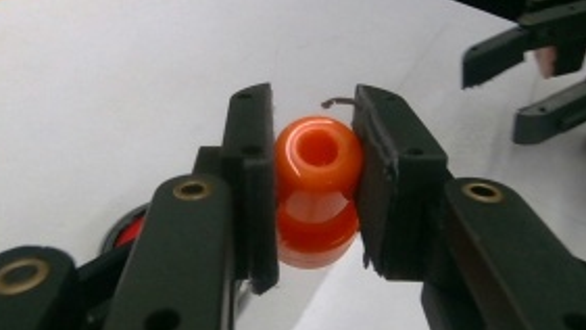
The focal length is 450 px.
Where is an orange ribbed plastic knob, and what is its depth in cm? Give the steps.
Location: (315, 143)
Edge pixels: (319, 118), (319, 266)
Size in the image = 266 - 118 = 148 px
Actual size: about 3.4 cm
Depth = focal length * actual size / size in the image = 450 * 3.4 / 148 = 10.3 cm
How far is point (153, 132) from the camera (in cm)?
27.3
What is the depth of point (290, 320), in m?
0.205
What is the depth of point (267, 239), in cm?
8.2
